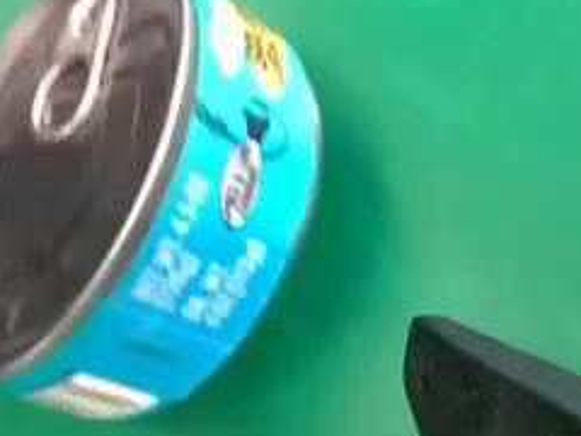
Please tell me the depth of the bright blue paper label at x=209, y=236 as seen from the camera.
about 12.8 centimetres
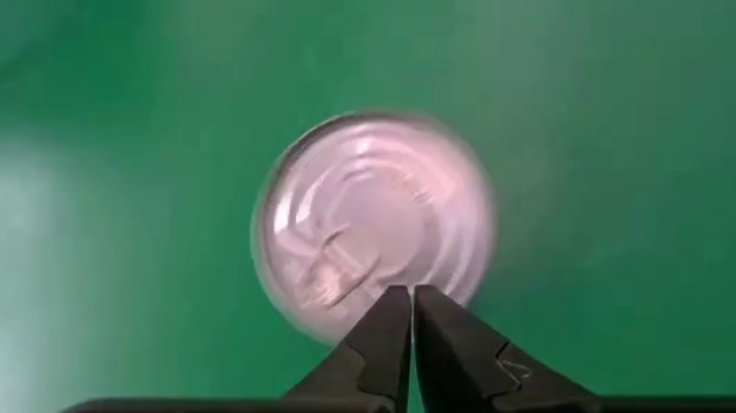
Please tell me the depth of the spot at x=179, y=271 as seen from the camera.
about 20.6 centimetres
